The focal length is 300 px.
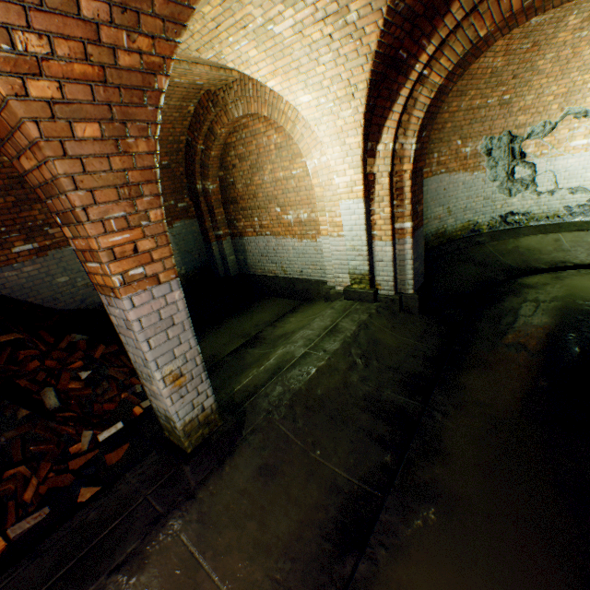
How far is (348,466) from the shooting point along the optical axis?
2945mm

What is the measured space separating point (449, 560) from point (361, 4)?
5211mm

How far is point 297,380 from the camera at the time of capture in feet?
12.4

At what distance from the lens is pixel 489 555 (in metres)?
2.24

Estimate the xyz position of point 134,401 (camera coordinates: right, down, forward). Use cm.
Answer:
(-252, 167, 461)

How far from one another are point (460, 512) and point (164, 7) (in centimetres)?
426

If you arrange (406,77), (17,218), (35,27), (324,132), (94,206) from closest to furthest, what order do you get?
(35,27) < (94,206) < (406,77) < (324,132) < (17,218)

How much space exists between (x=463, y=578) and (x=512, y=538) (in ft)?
1.73

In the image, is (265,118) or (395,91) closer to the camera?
(395,91)

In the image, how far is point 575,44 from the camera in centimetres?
559

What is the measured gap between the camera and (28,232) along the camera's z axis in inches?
212

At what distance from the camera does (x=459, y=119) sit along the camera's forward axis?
636 cm

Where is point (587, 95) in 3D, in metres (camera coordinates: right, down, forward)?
(6.19, -4.22, 6.23)

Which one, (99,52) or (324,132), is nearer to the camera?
(99,52)

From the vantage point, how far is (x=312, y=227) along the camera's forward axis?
6.42 meters

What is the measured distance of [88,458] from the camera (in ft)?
11.9

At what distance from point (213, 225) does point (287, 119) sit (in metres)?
3.55

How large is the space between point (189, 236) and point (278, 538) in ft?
23.4

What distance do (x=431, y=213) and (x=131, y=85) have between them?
22.0 ft

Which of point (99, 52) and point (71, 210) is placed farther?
point (71, 210)

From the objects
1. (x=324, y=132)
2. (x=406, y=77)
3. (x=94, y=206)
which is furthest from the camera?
(x=324, y=132)

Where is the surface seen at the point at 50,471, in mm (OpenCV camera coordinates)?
(-2891, 2085, 3484)

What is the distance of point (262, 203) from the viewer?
702 cm
